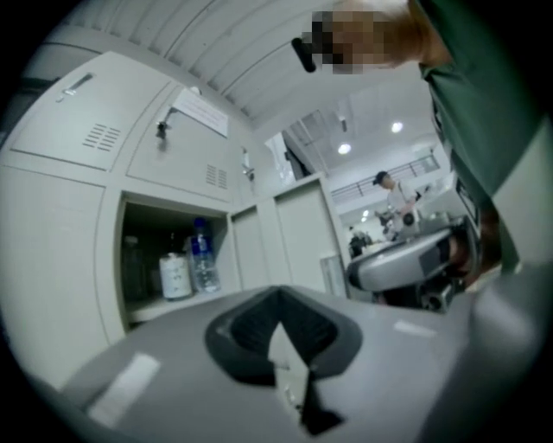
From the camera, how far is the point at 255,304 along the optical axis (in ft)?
0.248

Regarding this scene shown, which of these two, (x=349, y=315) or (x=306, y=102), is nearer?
(x=349, y=315)

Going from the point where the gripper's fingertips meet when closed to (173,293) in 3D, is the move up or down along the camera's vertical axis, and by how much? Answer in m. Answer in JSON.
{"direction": "down", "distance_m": 0.096}

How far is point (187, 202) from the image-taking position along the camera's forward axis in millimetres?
241

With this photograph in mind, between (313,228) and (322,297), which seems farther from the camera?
(313,228)

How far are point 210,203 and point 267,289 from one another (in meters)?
0.263

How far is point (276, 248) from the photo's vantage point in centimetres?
25.8

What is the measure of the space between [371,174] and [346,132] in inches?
84.07

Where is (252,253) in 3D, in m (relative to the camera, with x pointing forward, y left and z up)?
(0.298, 0.058, -0.074)

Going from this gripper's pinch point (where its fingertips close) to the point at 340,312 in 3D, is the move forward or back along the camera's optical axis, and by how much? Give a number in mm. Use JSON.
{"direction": "back", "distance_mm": 52}

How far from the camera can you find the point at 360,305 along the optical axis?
6.0cm

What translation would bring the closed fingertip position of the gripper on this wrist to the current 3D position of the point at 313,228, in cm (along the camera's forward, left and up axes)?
(12.8, -5.9, 4.0)

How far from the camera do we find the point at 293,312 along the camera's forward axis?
8.4 centimetres

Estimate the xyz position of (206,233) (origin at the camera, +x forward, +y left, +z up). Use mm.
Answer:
(376, 220, -37)

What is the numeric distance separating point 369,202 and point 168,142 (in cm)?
633.0

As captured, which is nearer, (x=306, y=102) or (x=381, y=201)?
(x=306, y=102)

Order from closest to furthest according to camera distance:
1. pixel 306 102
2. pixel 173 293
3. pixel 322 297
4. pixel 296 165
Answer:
pixel 322 297
pixel 173 293
pixel 306 102
pixel 296 165

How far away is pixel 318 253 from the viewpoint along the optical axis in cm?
22.8

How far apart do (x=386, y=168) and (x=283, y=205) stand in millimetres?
6784

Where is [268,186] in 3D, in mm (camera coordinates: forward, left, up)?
(549, 39, 151)

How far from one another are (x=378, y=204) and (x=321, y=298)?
636.0 cm

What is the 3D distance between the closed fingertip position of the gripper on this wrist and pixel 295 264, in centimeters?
14.1

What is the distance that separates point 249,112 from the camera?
1282 millimetres

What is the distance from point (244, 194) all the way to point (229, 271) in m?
0.236

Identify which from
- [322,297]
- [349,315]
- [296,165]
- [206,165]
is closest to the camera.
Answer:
[349,315]

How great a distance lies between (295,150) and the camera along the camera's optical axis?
154.43 inches

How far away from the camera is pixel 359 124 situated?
3.651 metres
